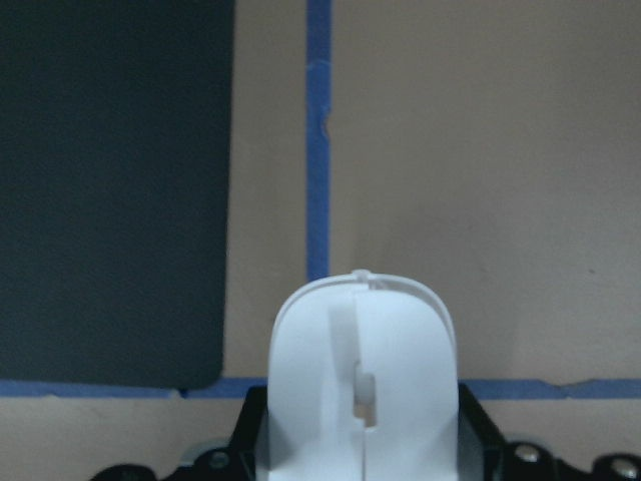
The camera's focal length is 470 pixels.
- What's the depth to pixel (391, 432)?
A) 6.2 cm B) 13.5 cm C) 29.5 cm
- B
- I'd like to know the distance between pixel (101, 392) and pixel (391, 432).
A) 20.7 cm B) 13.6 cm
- B
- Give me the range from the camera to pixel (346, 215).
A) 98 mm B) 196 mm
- B
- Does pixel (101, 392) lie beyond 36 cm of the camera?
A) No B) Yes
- A
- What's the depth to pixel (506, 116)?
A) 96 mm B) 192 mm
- B
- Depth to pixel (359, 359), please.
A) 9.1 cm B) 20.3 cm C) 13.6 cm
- C
